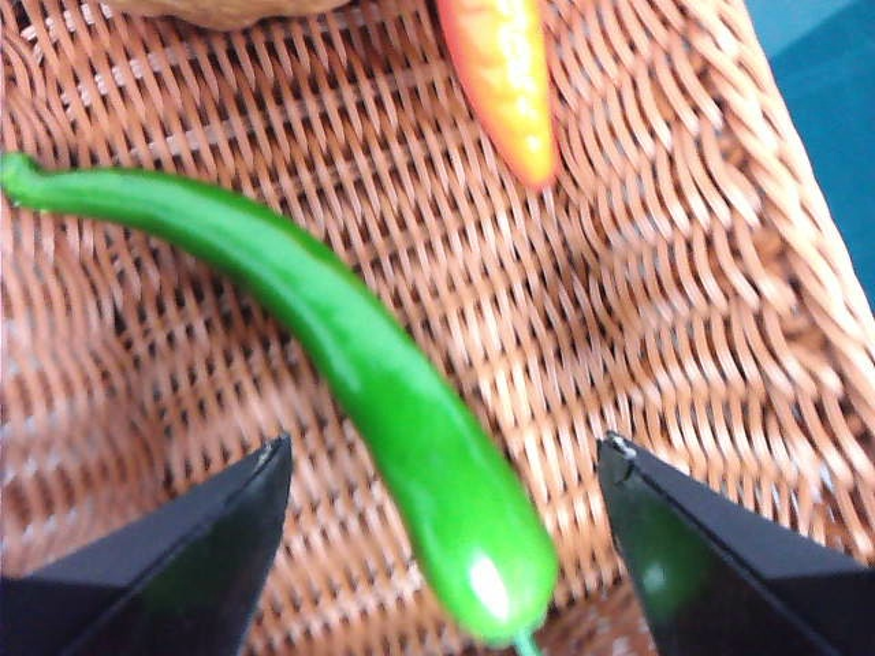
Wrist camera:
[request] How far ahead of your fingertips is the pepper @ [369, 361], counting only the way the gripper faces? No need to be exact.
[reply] Approx. 2 cm.
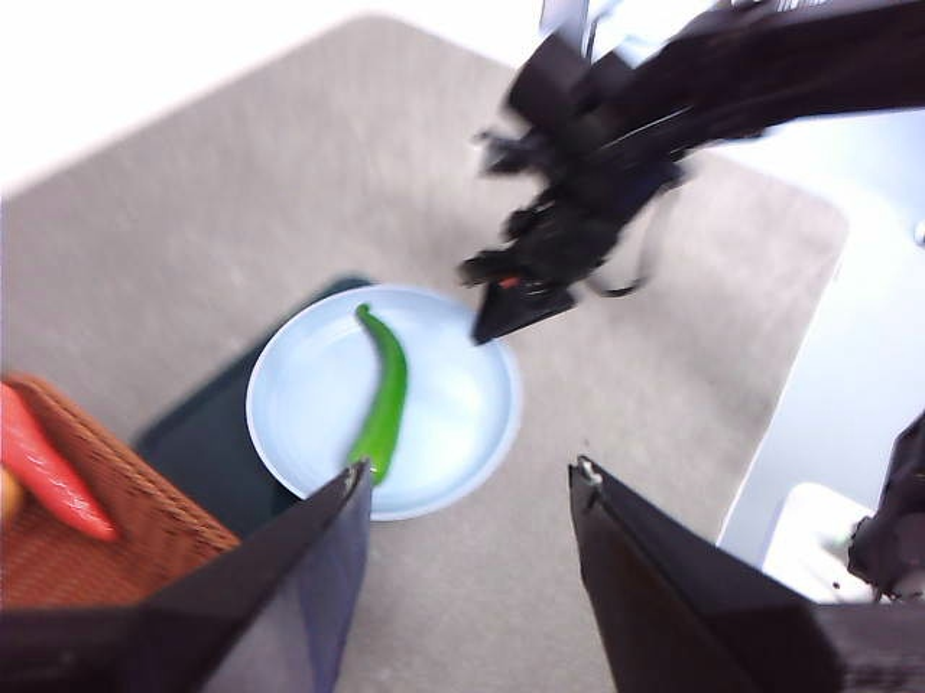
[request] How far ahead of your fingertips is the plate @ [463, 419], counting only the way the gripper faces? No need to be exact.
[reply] Approx. 40 cm.
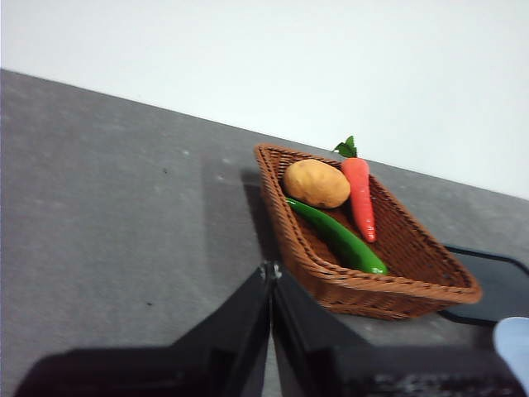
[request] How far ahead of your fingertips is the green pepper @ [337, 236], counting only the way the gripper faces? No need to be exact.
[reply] Approx. 26 cm.
